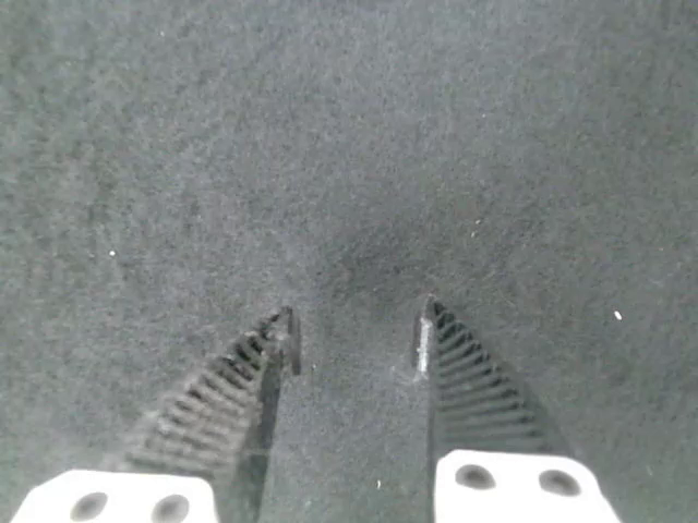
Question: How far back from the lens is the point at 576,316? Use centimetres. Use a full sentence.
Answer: The z-distance from the camera to the point at 576,316 is 14 cm.

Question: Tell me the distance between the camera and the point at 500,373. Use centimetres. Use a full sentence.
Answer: From the lens, the point at 500,373 is about 10 cm away.

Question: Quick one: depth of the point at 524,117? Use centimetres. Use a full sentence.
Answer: The range from the camera to the point at 524,117 is 12 cm.

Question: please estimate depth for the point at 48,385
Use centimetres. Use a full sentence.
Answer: The distance between the lens and the point at 48,385 is 13 cm.

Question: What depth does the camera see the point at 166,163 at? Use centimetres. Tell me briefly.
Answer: The depth of the point at 166,163 is 12 cm.

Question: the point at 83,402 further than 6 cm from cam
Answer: yes

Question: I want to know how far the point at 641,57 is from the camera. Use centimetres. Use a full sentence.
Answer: The camera is separated from the point at 641,57 by 12 cm.

